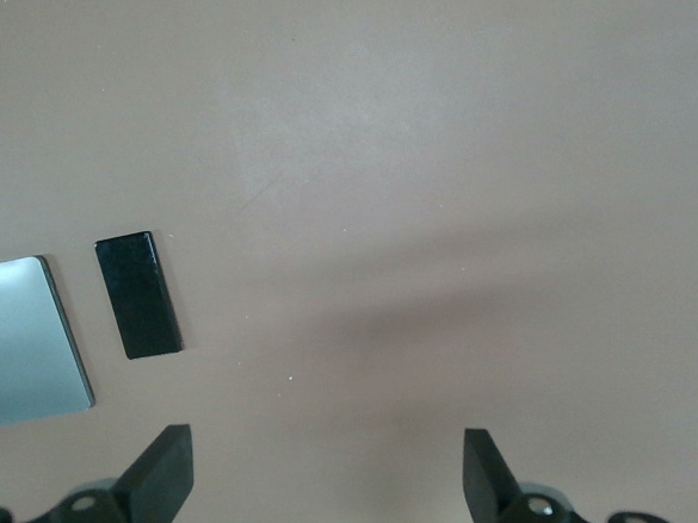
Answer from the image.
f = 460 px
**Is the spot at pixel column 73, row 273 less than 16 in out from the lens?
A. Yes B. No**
B

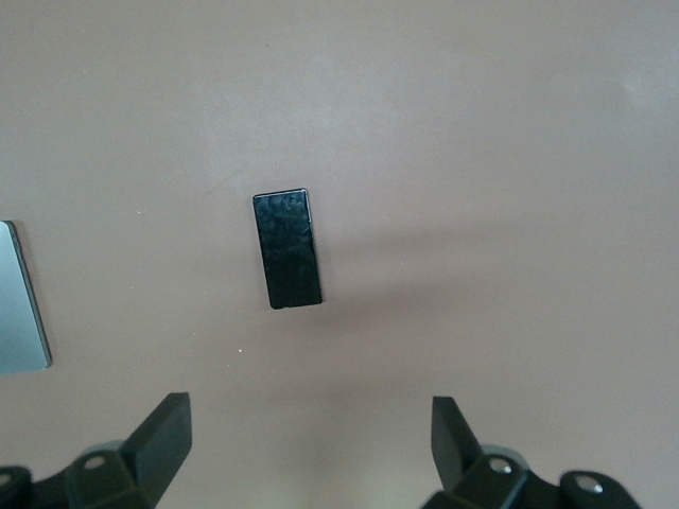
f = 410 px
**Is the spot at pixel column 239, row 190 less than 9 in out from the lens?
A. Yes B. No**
B

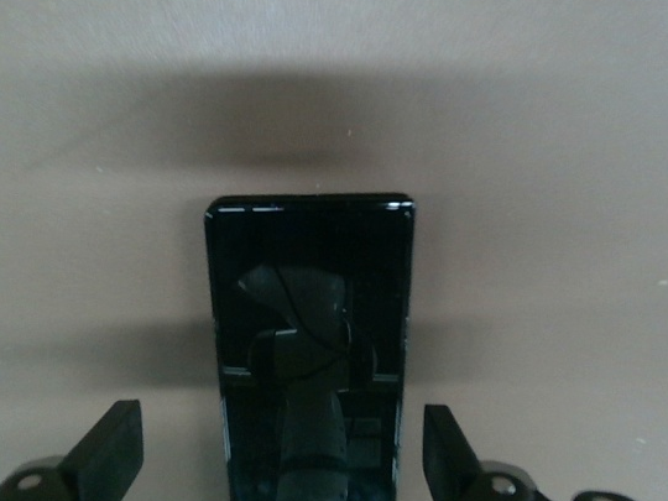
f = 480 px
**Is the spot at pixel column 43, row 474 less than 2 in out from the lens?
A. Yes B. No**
B

